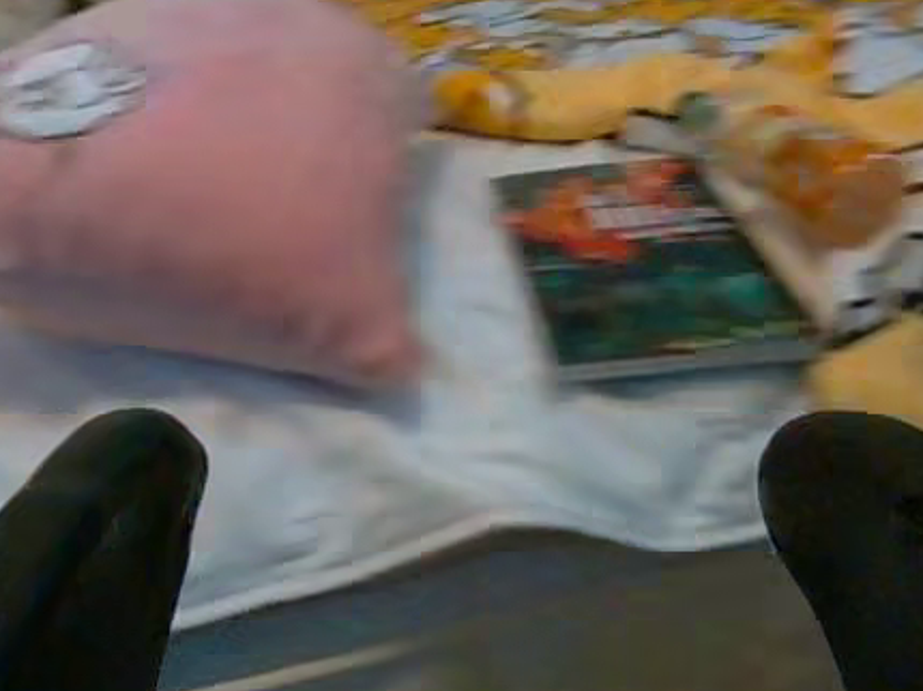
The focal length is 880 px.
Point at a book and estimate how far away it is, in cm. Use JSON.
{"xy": [649, 269], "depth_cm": 47.9}
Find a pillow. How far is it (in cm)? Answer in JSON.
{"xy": [142, 179], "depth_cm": 37.0}
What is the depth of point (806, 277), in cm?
46.8
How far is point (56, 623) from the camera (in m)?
0.065
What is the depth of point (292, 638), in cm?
38.5
